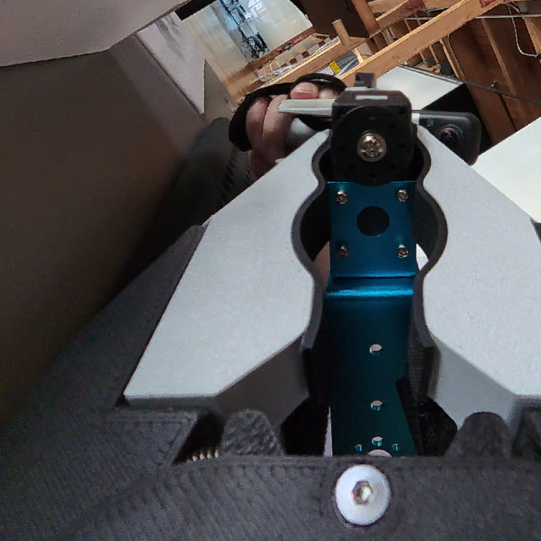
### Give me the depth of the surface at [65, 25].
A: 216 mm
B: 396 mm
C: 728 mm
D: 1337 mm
A

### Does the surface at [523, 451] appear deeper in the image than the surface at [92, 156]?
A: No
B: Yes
A

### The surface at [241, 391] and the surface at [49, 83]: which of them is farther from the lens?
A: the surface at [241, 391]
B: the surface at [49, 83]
B

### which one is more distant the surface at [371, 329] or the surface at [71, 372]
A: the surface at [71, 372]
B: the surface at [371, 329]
B

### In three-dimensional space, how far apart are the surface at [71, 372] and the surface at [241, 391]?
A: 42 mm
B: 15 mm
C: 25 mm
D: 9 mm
C

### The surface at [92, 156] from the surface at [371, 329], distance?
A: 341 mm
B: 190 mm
B

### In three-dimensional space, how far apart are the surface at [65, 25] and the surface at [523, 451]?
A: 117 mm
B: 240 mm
B

